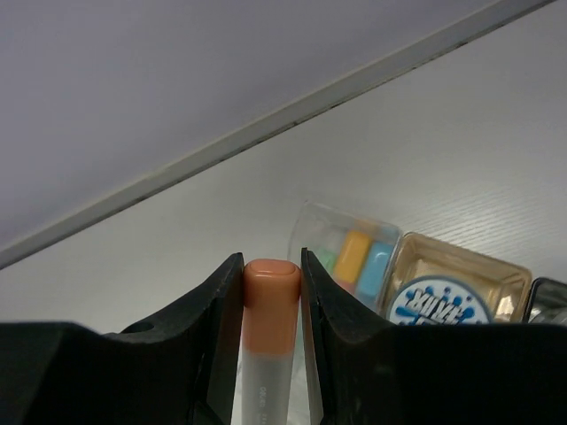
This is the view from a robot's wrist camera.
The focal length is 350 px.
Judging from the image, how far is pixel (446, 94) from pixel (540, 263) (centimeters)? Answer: It comes to 16.7 cm.
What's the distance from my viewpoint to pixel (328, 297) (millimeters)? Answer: Around 94 mm.
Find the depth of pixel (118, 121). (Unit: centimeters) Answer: About 34.7 cm.
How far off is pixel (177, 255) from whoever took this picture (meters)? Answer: Depth: 0.401 m.
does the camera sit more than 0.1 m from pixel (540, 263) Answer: Yep.
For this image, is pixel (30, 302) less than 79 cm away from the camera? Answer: Yep.
